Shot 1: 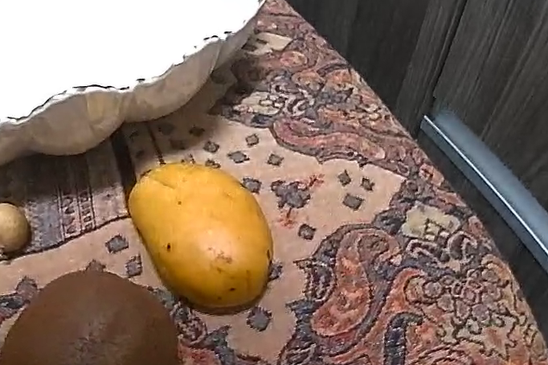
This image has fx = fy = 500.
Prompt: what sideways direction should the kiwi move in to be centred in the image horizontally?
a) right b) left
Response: a) right

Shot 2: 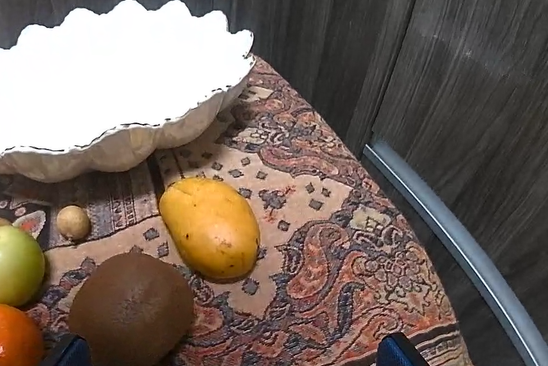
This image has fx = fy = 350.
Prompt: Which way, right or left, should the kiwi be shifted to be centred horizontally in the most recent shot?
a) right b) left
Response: a) right

